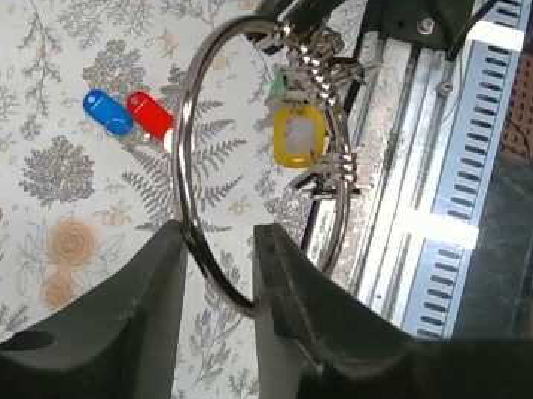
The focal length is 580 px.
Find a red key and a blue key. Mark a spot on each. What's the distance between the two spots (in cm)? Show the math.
Red key: at (145, 109), depth ≈ 47.3 cm
Blue key: at (101, 107), depth ≈ 47.9 cm
Gap across the image ≈ 3.7 cm
Depth gap = 47.9 - 47.3 = 0.6 cm
Distance = √(gap across the image² + depth gap²) = √(3.7² + 0.6²) = 3.7 cm
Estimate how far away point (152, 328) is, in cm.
9.5
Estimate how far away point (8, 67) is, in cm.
49.4
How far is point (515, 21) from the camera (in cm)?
49.1
